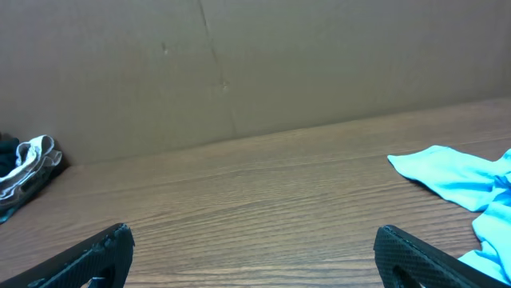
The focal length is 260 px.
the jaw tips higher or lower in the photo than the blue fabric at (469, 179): lower
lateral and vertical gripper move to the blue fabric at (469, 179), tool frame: right 28.0 centimetres, then down 11.1 centimetres
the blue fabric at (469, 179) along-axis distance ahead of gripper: 21.5 centimetres
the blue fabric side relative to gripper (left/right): right
